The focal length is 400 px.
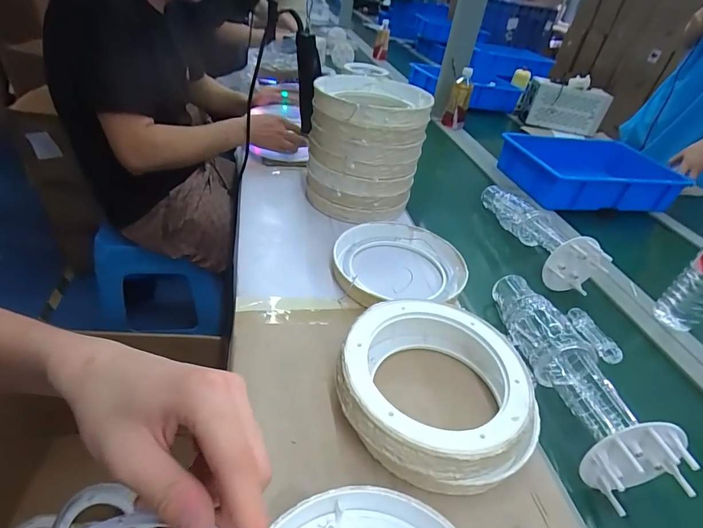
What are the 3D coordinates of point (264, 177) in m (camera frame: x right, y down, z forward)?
(-0.200, -0.199, 0.916)

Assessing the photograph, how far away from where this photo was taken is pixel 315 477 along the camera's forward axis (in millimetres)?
389

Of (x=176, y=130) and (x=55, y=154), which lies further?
(x=55, y=154)

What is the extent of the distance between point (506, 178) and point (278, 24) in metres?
1.487

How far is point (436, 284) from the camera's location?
65.7 centimetres

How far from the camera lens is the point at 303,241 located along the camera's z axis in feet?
2.367

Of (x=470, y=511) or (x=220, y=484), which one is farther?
(x=470, y=511)

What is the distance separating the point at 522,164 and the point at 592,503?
0.852m

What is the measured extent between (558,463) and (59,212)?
199.5 cm

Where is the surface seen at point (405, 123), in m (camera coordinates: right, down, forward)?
(0.090, -0.235, 0.663)

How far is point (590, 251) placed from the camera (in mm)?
662

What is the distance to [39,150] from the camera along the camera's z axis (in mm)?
1449

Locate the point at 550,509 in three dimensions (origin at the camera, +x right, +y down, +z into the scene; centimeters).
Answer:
(19.7, 24.3, 39.3)

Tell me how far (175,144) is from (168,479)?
0.783m

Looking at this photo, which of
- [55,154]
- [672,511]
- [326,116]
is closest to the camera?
[672,511]

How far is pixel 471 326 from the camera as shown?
0.498 meters

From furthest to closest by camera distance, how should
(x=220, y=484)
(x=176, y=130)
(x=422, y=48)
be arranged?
(x=422, y=48)
(x=176, y=130)
(x=220, y=484)

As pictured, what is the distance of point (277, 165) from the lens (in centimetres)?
95.8

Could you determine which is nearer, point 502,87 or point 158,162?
point 158,162

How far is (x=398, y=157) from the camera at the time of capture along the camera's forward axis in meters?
0.706

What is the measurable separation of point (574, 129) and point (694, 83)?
1.140 feet

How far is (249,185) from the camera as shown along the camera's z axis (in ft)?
2.941

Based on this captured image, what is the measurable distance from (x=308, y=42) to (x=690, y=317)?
831 mm
